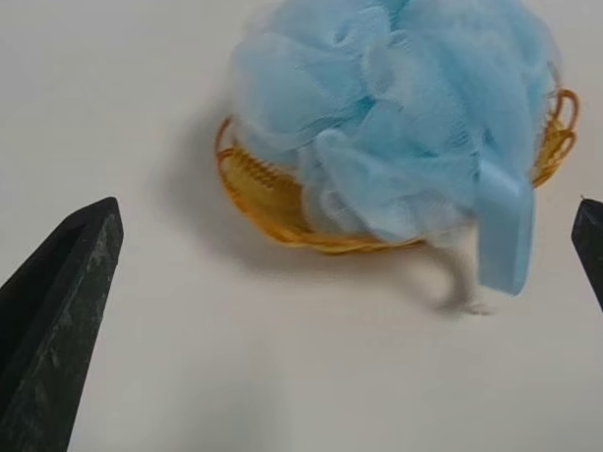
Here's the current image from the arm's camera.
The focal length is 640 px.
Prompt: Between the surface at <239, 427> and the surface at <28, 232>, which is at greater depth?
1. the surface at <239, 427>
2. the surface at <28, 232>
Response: 2. the surface at <28, 232>

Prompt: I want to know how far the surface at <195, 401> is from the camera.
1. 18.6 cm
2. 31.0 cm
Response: 2. 31.0 cm

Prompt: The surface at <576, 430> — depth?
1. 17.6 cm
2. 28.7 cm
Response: 2. 28.7 cm

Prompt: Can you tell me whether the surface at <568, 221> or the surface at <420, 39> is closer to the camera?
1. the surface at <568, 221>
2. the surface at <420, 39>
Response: 2. the surface at <420, 39>

